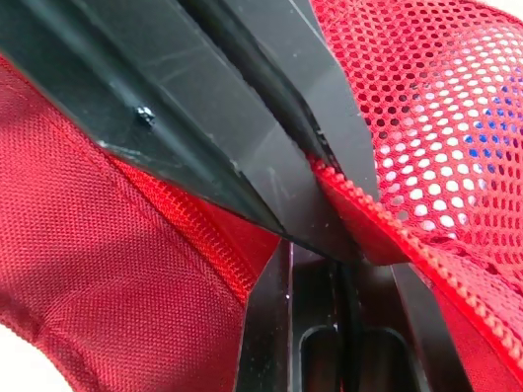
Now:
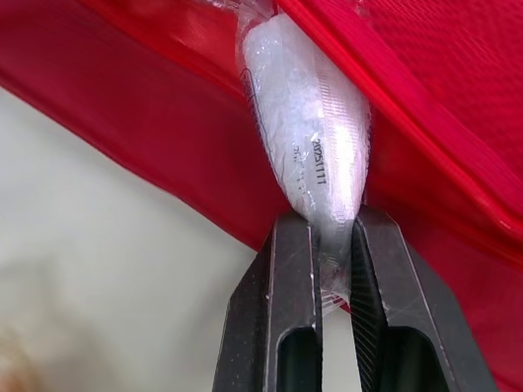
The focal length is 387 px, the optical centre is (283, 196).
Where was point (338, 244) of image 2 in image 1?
moved
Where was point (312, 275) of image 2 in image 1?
on the gripper
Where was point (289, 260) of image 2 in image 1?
on the gripper
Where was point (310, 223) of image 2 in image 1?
moved
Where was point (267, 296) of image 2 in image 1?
on the gripper
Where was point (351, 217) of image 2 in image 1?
moved
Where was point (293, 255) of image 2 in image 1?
on the gripper
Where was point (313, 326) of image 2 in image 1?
on the gripper
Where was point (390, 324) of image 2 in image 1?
on the gripper
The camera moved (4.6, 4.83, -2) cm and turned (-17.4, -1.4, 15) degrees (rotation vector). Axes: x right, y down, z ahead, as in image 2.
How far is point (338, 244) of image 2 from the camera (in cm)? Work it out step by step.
Same point in image 1: it moved, so can't triangulate
Depth ≈ 8.0 cm
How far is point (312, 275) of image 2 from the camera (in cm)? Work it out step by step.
Same point in image 1: it moves with the camera, so can't triangulate
Depth ≈ 6.6 cm
